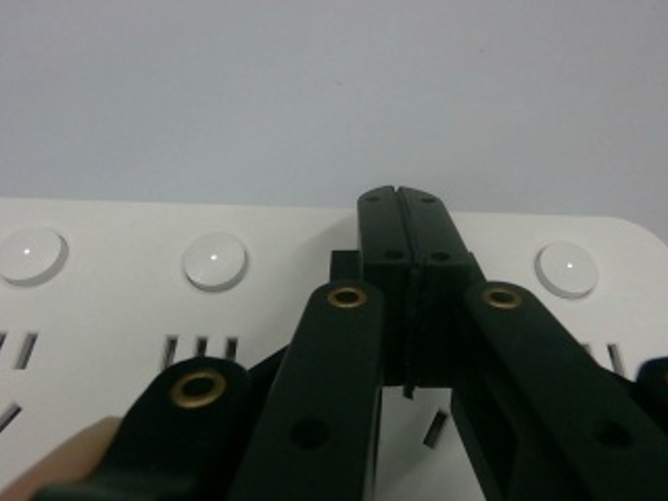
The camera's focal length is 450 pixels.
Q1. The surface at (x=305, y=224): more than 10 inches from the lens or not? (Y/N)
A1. N

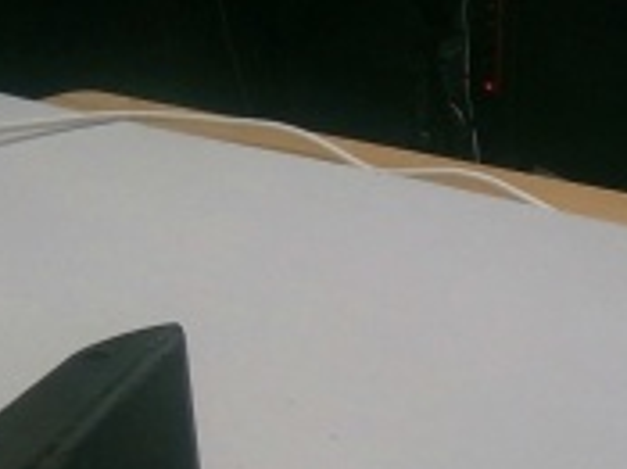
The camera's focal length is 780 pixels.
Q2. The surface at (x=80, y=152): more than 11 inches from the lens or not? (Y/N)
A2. Y

